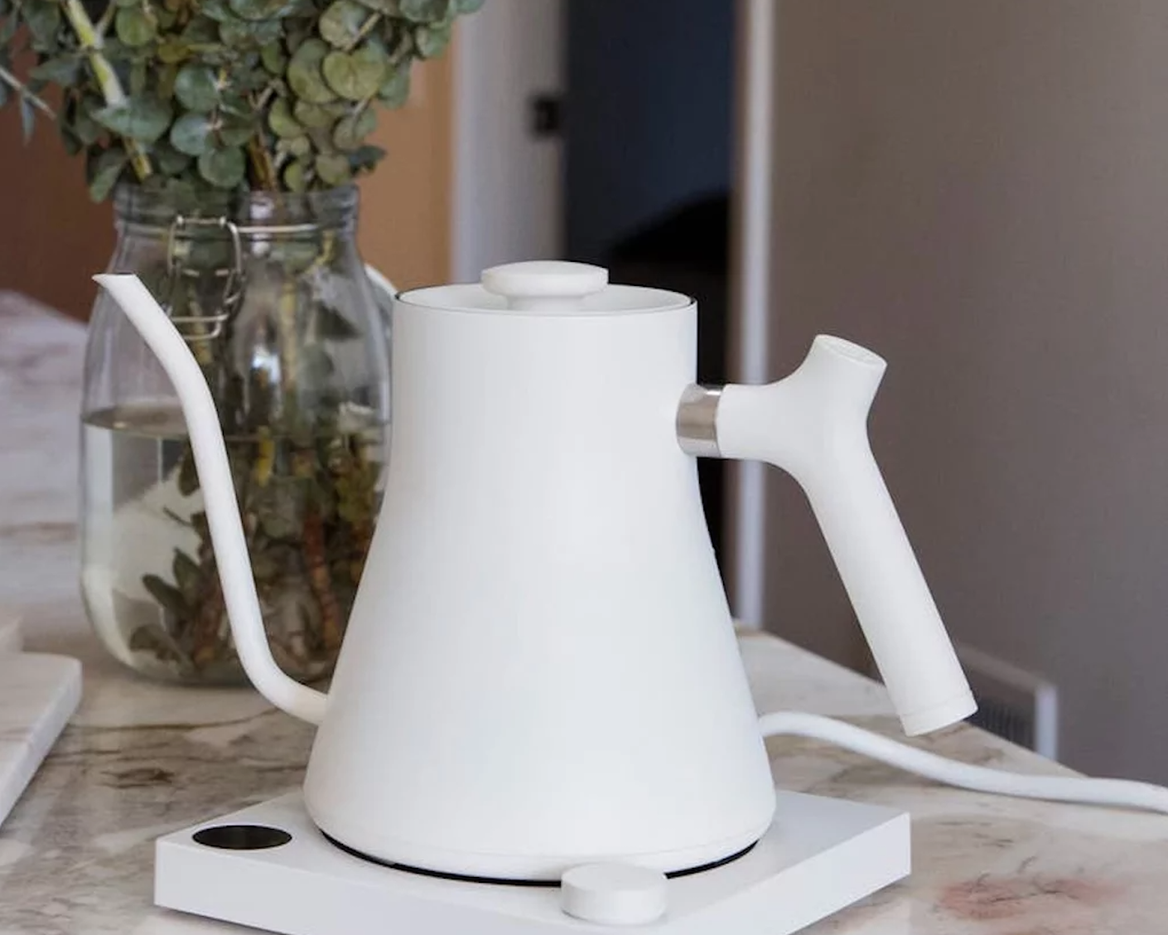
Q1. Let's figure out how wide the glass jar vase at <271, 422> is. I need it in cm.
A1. 12.5 centimeters

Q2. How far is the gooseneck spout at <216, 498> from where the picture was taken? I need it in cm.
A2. 105.2 centimeters

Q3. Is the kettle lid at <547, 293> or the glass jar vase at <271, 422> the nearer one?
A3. the kettle lid

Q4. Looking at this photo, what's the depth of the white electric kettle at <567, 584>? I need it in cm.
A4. 96.6 centimeters

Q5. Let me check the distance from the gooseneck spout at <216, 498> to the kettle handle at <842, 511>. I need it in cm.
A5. 22.8 centimeters

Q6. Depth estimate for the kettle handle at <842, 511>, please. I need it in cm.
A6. 96.2 centimeters

